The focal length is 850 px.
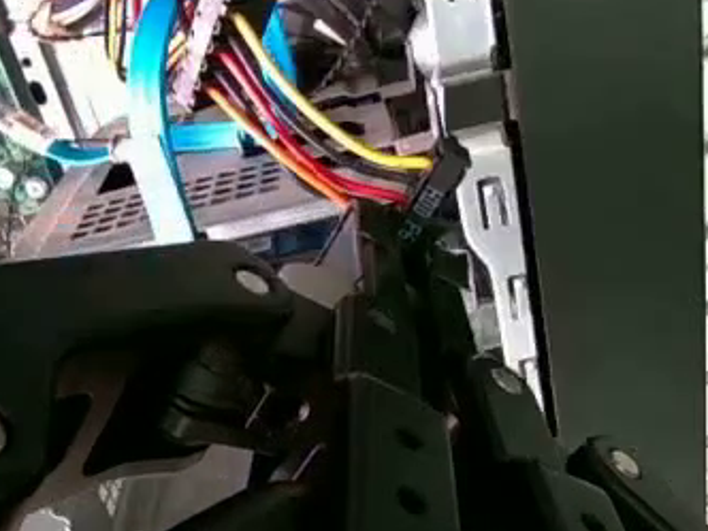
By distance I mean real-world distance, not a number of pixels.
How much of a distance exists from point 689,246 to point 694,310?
16 millimetres

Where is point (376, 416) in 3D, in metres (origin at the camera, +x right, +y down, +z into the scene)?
(0.002, 0.017, 0.094)

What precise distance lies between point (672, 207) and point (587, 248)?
19mm

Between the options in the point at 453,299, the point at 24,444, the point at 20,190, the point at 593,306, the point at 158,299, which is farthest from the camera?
the point at 20,190

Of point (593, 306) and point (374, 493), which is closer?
point (374, 493)

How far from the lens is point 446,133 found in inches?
6.80

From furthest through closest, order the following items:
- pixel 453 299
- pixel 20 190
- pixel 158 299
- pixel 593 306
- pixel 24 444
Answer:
1. pixel 20 190
2. pixel 593 306
3. pixel 453 299
4. pixel 158 299
5. pixel 24 444

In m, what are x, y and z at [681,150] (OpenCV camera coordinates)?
(0.065, -0.023, 0.171)

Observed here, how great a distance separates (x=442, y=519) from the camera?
83mm

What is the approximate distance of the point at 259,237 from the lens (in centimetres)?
20.3

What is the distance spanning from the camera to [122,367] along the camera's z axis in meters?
0.10

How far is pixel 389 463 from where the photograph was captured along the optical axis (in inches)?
3.41

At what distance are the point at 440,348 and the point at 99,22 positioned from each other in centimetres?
21.7

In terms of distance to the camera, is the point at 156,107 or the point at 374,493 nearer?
the point at 374,493

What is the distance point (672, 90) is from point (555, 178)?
0.088 feet

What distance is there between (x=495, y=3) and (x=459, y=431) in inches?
3.25

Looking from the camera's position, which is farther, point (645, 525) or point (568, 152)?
point (568, 152)

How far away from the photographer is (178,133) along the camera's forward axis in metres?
0.25

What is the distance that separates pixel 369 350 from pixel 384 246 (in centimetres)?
3.9

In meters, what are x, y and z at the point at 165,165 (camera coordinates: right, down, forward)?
(-0.045, -0.024, 0.202)

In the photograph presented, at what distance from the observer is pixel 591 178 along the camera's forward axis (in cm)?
17.3

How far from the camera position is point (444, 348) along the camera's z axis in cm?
14.0

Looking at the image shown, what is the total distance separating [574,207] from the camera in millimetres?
176
